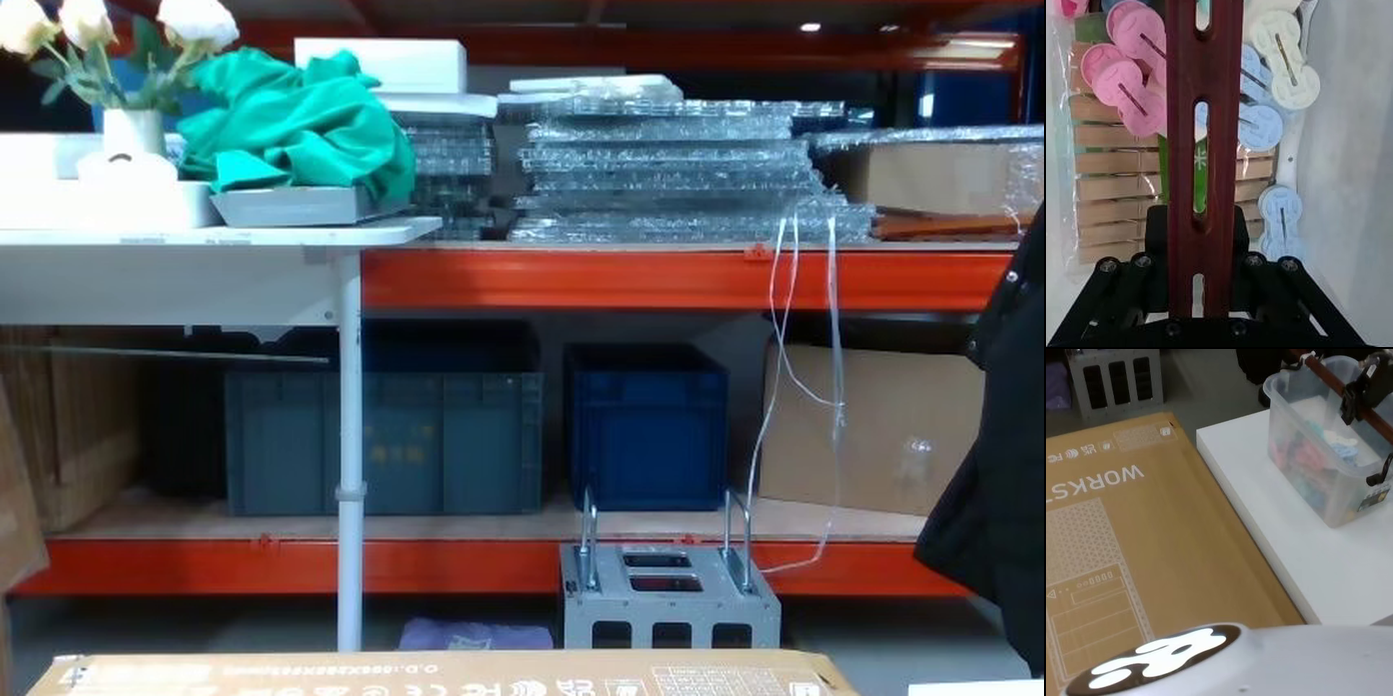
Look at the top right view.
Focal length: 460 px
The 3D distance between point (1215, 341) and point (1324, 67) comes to 8.4 inches.
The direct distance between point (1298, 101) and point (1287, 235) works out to 3.7 inches.
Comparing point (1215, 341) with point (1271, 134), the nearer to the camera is point (1215, 341).
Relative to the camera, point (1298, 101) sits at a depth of 10.7 inches.
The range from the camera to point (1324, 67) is 11.5 inches.
